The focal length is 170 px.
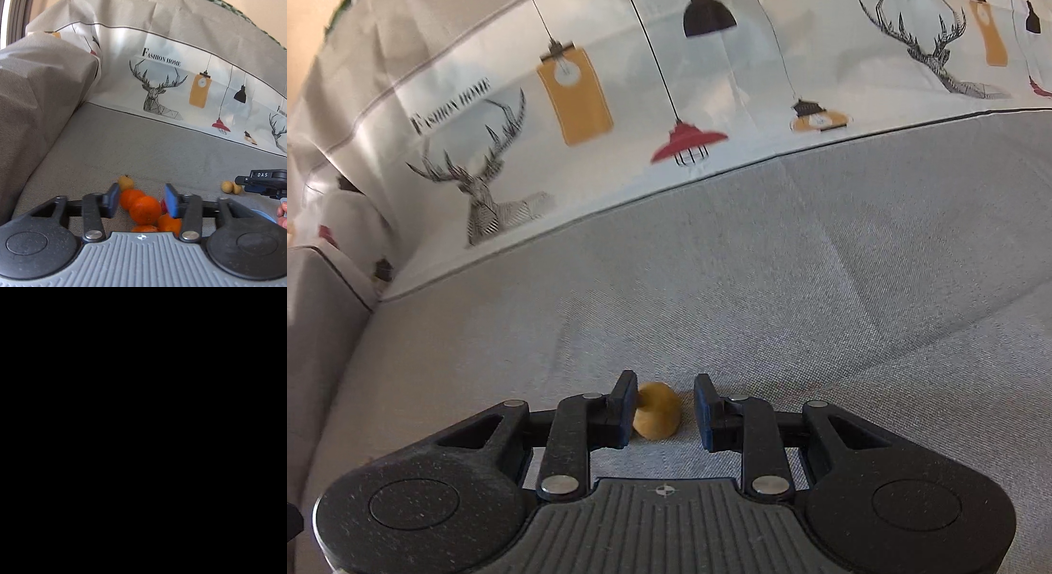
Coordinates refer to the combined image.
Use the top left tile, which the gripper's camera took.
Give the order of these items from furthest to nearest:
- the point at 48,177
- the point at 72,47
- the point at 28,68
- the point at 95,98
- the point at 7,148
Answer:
the point at 95,98, the point at 72,47, the point at 48,177, the point at 28,68, the point at 7,148

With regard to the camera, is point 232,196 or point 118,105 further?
point 118,105

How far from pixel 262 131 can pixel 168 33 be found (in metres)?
0.535

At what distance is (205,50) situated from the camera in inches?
17.83

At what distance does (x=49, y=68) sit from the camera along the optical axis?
19.2cm

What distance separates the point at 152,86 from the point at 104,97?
0.155m

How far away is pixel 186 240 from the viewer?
5.7cm

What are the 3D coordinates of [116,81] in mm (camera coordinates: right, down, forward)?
(-83, -193, 486)

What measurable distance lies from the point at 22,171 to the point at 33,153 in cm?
3.1

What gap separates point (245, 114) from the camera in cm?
54.4

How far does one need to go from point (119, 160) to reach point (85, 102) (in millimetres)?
209

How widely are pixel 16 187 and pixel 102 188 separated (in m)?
0.129

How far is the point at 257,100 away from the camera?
1.720ft

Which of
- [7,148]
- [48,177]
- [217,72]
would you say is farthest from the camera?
[217,72]

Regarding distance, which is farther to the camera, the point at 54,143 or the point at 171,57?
the point at 171,57

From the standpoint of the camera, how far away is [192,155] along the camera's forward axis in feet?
1.214

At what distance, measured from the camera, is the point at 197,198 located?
0.308 feet

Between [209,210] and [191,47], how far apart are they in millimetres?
516

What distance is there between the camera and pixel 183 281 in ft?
0.121

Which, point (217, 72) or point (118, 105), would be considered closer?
point (118, 105)

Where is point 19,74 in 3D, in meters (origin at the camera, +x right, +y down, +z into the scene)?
(-0.151, -0.086, 0.145)

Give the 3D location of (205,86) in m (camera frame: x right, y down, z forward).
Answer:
(0.208, -0.194, 0.508)

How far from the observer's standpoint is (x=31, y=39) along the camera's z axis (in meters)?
0.216
